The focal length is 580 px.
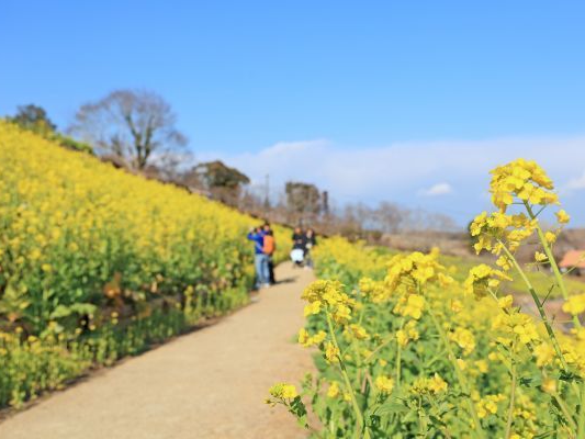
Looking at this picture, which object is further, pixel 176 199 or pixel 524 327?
pixel 176 199

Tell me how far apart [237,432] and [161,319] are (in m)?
4.94

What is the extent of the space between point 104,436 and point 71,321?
2.67 meters

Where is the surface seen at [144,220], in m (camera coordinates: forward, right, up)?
(10.33, -2.65, -0.01)

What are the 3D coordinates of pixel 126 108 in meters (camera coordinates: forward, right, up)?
(51.47, -14.73, 9.91)

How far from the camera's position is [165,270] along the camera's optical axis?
964cm

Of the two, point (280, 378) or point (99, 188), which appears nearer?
point (280, 378)

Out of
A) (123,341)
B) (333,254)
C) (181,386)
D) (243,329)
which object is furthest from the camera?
(333,254)

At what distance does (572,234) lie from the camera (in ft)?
114

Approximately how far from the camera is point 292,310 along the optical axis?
10.7m

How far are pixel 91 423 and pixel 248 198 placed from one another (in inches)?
1261

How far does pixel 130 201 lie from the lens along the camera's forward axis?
12.8 metres

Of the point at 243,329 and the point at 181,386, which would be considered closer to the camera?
the point at 181,386

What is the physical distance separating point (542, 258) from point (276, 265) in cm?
1904

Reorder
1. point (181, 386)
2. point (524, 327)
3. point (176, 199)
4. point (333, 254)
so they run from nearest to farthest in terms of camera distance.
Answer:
point (524, 327) < point (181, 386) < point (333, 254) < point (176, 199)

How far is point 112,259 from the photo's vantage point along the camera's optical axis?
749cm

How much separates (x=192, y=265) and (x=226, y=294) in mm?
1115

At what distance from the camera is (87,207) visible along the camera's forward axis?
28.4 feet

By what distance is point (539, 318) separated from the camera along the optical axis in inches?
62.5

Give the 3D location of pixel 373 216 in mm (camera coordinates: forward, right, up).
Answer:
(37437, 5285, 176)

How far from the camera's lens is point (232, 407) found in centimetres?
465

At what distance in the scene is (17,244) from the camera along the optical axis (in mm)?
6504

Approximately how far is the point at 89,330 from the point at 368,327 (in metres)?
3.65
